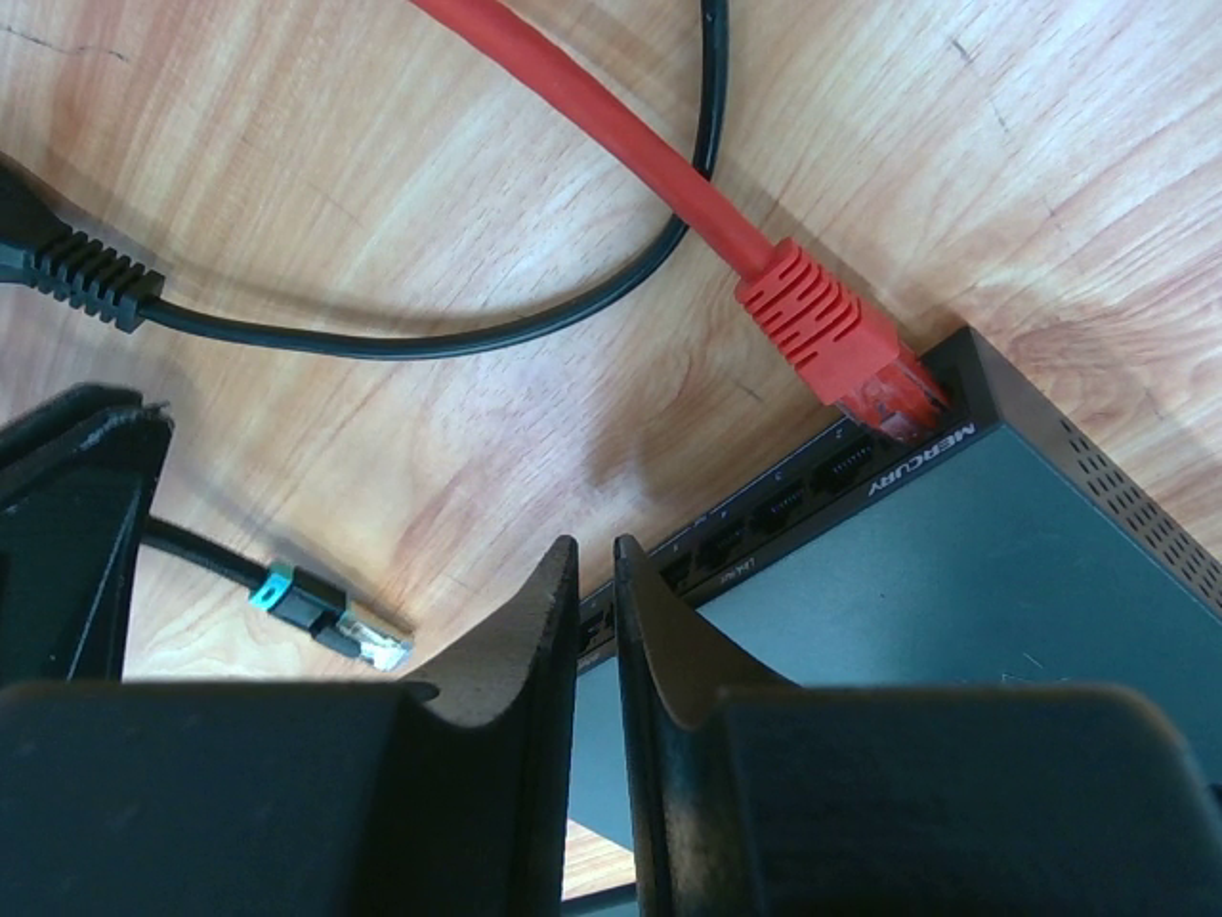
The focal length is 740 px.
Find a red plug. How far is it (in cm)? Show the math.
Pixel: (842, 344)
Edge pixels: (808, 384), (880, 312)
Apparent span = √((880 - 808)² + (384 - 312)²) = 102 px
Physical span ≈ 1.4 cm
Depth = focal length × physical span / apparent span = 740 × 1.4 / 102 = 10.2 cm
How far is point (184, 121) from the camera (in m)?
0.117
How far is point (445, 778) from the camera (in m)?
0.044
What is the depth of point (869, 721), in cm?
3.3
